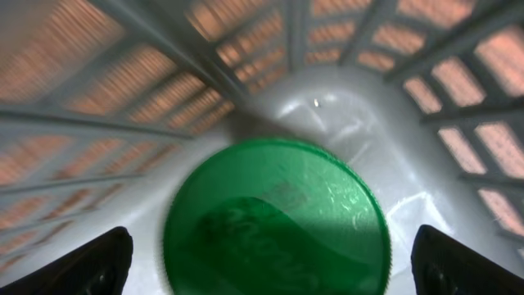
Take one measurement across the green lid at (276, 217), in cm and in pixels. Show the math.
True span ≈ 6.0 cm
Edge pixels: (168, 217), (383, 217)
Span in pixels = 383 - 168 = 215 px
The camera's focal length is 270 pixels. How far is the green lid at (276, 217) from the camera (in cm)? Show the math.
Depth = focal length * true span / span in pixels = 270 * 6.0 / 215 = 7.5 cm
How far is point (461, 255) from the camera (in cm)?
6.9
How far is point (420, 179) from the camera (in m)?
0.151
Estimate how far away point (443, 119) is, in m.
0.121
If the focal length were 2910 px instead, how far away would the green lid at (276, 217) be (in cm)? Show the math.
Depth = focal length * true span / span in pixels = 2910 * 6.0 / 215 = 81.2 cm
